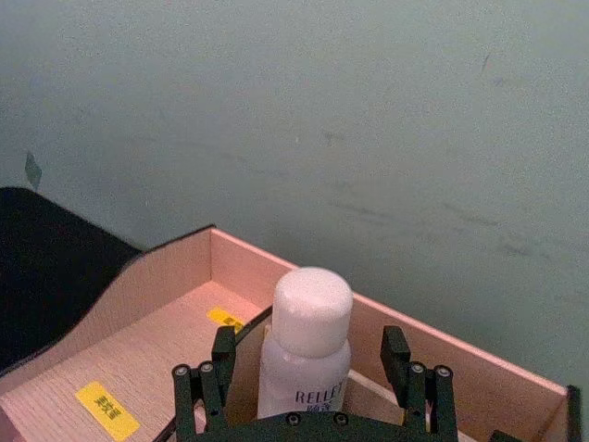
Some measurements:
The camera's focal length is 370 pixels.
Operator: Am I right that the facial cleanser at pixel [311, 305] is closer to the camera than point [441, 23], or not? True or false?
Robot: True.
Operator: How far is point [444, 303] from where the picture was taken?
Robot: 30.9 centimeters.
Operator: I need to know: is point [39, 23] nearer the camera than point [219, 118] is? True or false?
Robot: False.
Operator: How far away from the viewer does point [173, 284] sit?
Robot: 30.8 centimeters.
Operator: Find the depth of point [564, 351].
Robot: 26.8 centimeters.
